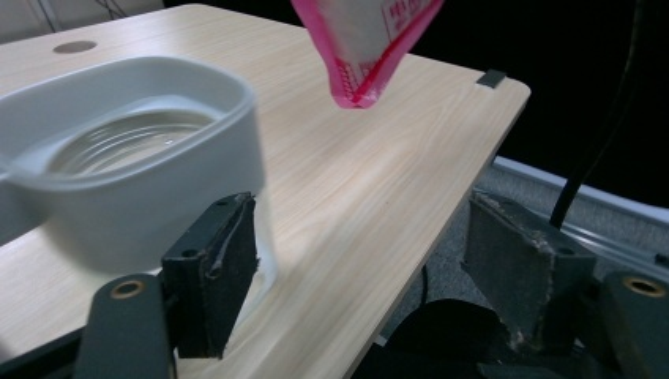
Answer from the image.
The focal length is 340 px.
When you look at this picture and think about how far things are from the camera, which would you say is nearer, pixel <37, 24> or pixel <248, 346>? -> pixel <248, 346>
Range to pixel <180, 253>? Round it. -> 7 cm
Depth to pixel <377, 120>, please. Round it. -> 32 cm
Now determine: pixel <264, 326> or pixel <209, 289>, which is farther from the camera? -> pixel <264, 326>
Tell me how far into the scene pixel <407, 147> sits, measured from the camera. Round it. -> 29 cm
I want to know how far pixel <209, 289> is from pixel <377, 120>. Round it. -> 27 cm
